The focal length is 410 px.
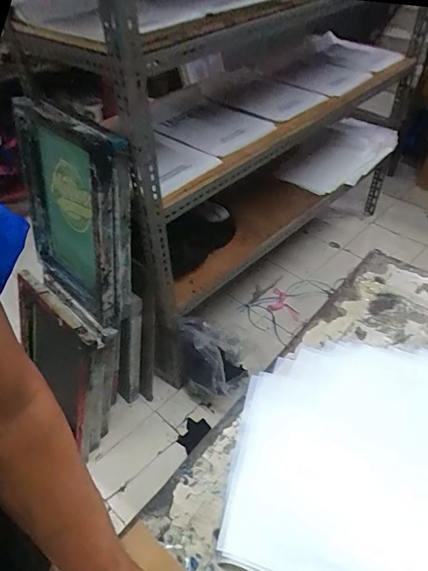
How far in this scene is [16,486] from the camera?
348 millimetres

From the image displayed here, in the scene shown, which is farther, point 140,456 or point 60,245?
point 140,456

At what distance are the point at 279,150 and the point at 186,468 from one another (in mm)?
901

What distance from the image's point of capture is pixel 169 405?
142.3 centimetres

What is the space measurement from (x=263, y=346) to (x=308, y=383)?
99.4cm

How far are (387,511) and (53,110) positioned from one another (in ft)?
3.265

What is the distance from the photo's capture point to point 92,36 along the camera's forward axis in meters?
0.750

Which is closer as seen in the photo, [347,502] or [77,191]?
[347,502]

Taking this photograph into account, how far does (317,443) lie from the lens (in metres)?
0.603

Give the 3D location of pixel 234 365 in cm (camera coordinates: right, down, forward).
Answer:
(7.0, 27.4, 141.4)

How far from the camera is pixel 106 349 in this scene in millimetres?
1114

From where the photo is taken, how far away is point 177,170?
3.820 feet

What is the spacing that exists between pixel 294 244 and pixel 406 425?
1451 mm

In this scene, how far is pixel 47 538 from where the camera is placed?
356mm

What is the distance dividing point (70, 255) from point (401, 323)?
2.902 feet

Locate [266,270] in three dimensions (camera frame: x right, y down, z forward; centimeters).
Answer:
(24.0, -7.0, 190.3)

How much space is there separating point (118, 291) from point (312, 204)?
35.60 inches

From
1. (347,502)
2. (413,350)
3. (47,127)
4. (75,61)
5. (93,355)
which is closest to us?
(347,502)

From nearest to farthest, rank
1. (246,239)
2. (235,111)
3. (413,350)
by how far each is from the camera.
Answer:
(413,350) < (235,111) < (246,239)

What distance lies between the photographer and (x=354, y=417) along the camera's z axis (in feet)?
1.963

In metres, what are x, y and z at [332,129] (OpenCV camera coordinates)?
(0.519, -0.684, 1.828)

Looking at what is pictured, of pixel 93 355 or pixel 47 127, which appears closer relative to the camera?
pixel 47 127

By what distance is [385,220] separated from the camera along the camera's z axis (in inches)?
80.56
